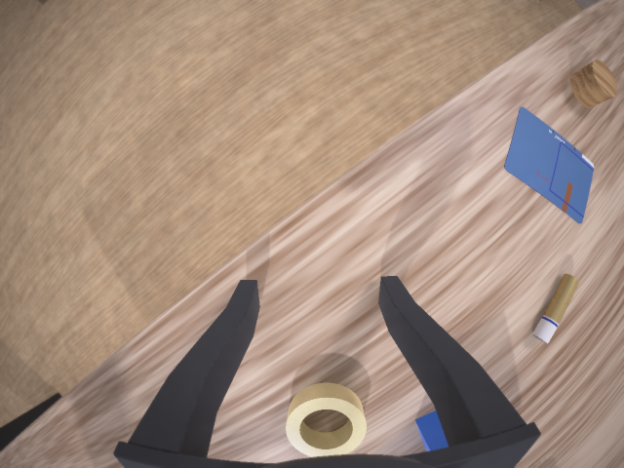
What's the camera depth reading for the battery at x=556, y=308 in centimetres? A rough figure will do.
16 cm
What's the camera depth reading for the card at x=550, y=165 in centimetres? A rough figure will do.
17 cm
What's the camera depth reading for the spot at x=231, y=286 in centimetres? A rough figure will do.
18 cm
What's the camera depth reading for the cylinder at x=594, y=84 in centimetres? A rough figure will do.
15 cm
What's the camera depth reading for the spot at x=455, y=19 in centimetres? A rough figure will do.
85 cm
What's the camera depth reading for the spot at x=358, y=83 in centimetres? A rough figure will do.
87 cm
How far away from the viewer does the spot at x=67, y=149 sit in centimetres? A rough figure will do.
89 cm
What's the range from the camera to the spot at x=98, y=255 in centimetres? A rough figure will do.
89 cm
